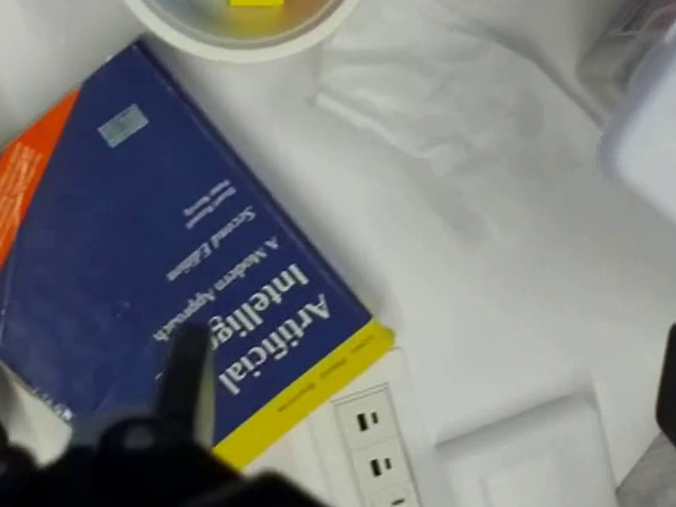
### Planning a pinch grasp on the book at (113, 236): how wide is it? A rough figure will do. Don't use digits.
Ten inches

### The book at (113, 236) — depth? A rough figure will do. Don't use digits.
Nineteen inches

